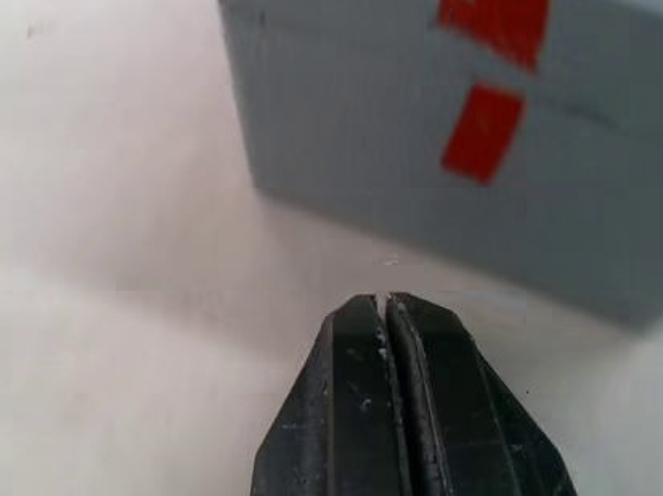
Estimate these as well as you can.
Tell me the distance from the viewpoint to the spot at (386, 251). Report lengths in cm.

10.7

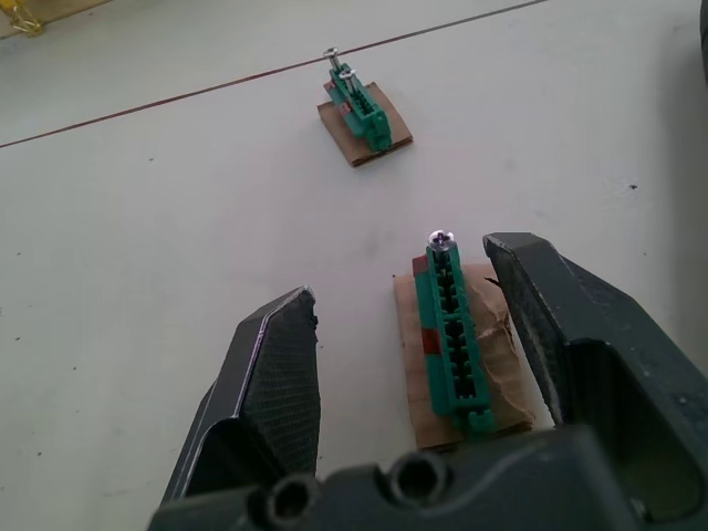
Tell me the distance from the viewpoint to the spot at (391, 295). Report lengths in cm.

11.8

